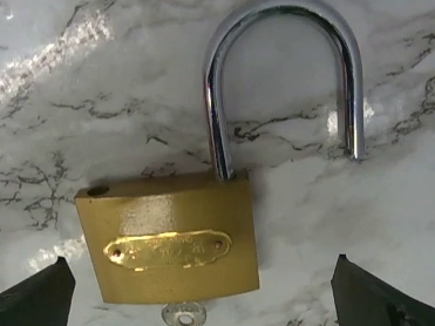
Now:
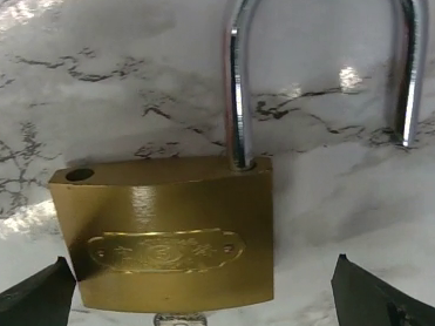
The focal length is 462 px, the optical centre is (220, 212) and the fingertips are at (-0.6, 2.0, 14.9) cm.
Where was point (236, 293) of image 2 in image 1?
[227, 283]
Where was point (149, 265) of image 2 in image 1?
[155, 262]
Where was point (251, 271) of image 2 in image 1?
[238, 263]
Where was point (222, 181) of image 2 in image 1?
[209, 190]
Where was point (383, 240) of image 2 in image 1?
[351, 238]
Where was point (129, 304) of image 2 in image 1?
[140, 297]
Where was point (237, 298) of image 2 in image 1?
[228, 287]
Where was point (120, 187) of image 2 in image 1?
[129, 198]
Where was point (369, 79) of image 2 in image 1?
[321, 106]
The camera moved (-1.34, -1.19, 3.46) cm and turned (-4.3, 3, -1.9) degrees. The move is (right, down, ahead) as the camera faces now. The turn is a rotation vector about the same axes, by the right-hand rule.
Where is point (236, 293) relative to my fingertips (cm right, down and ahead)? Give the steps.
Match in image 1: (227, 283)
Lens distortion: small
Without the rotation = (227, 283) rotated by (4.3, -3, 1.9) degrees = (201, 248)
Disparity in y = 248 - 293 = -45 px
Pixels from centre = 248 - 212 = 36 px
Depth = (focal length * move down - pixels from centre * move ahead) / disparity = (462 * (-1.19) - 36 * 3.46) / (-45) = (-549.78 - 124.56) / (-45) = -674.34 / (-45) = 15.0 cm
Right of the camera = (x - centre x) * depth / focal length = (236 - 220) * 15.0 / 462 = 0.5 cm
Down from the camera = (y - centre y) * depth / focal length = (293 - 212) * 15.0 / 462 = 2.6 cm
Offset = (right, down, depth) - fingertips = (0.5, 2.6, 15.0) - (-0.6, 2.0, 14.9) = (1.1, 0.6, 0.1) cm
Would closing now pinch that exact spot? yes
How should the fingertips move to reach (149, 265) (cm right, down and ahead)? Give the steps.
Match in image 1: (155, 262)
Lens distortion: small
Without the rotation = (155, 262) rotated by (4.3, -3, 1.9) degrees = (129, 225)
Disparity in y = 225 - 265 = -40 px
Pixels from centre = 225 - 212 = 13 px
Depth = (focal length * move down - pixels from centre * move ahead) / disparity = (462 * (-1.19) - 13 * 3.46) / (-40) = (-549.78 - 44.98) / (-40) = -594.76 / (-40) = 14.9 cm
Right of the camera = (x - centre x) * depth / focal length = (149 - 220) * 14.9 / 462 = -2.3 cm
Down from the camera = (y - centre y) * depth / focal length = (265 - 212) * 14.9 / 462 = 1.7 cm
Offset = (right, down, depth) - fingertips = (-2.3, 1.7, 14.9) - (-0.6, 2.0, 14.9) = (-1.7, -0.3, 0.0) cm
Would closing now pinch that exact spot? yes
